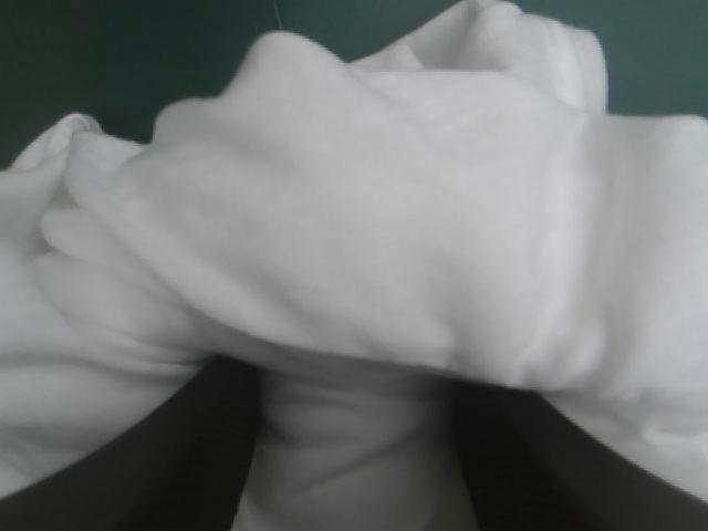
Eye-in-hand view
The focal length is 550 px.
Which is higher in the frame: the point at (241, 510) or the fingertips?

The fingertips

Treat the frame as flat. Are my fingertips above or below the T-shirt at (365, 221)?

Below

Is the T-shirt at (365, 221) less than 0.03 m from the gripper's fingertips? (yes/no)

No

